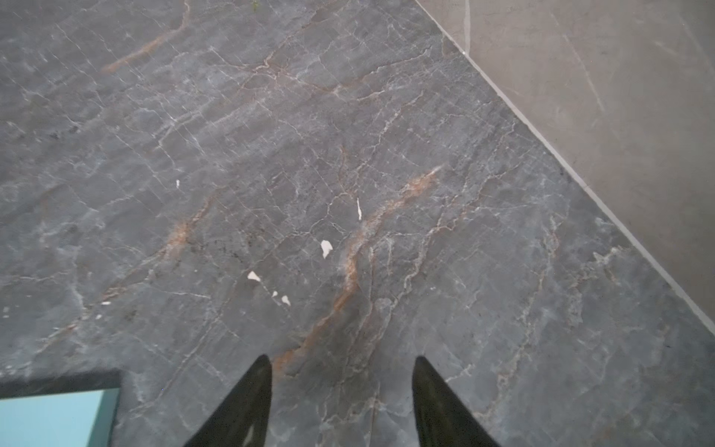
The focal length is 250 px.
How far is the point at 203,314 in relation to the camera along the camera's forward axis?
15.1cm

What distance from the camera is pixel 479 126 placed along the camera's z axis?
20.7 centimetres

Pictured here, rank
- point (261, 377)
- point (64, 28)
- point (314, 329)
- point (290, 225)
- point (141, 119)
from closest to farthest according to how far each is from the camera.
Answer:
point (261, 377), point (314, 329), point (290, 225), point (141, 119), point (64, 28)

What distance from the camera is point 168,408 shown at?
134 mm

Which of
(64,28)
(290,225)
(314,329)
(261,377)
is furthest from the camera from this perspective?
(64,28)

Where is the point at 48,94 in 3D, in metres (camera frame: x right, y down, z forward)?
(-0.246, -0.100, 0.208)

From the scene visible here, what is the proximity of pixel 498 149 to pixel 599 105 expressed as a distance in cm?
10.0

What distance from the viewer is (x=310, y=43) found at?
23.6 cm

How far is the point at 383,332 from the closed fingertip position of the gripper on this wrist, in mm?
60

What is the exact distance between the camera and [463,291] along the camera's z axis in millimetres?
160

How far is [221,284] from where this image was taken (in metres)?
0.158

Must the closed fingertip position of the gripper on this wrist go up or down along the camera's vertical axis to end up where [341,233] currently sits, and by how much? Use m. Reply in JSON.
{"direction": "up", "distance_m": 0.045}

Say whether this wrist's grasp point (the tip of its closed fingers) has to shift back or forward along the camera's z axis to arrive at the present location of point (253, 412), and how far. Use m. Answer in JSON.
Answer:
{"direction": "back", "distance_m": 0.019}

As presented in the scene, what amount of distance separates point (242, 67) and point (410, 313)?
0.235 m

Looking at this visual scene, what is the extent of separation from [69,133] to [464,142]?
0.310 meters

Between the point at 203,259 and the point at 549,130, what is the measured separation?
0.305 metres

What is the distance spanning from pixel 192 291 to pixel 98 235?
0.251ft

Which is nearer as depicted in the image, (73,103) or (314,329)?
(314,329)

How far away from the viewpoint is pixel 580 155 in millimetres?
219

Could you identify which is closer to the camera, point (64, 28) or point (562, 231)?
point (562, 231)

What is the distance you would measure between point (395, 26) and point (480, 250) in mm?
219

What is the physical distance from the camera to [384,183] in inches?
7.31

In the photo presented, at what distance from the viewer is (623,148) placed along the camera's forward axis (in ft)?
0.671

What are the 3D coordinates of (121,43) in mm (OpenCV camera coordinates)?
(-206, -156, 231)

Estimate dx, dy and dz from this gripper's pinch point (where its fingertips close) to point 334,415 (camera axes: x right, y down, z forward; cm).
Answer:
(-0.6, 4.6, 4.0)

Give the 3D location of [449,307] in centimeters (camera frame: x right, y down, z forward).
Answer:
(6.5, 4.8, 15.6)

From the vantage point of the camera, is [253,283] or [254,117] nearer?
[253,283]
